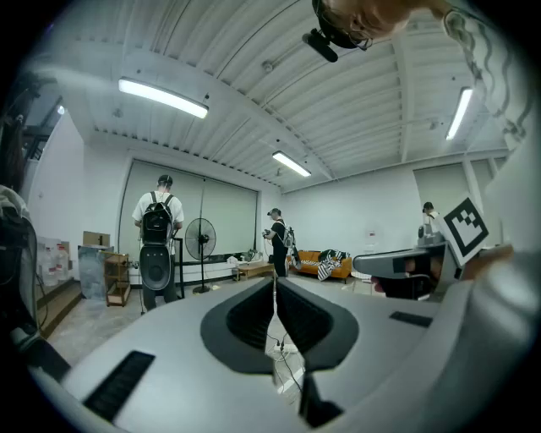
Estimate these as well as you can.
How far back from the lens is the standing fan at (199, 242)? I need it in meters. ~2.18 meters
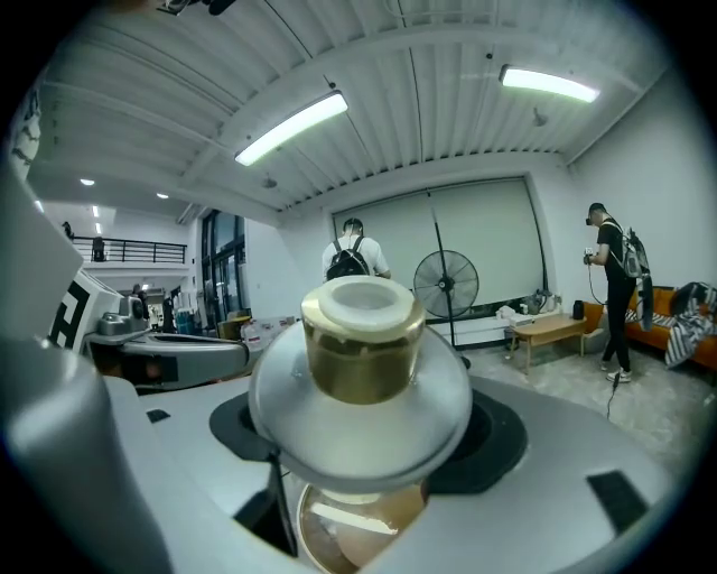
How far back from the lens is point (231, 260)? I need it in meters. ~4.25 meters
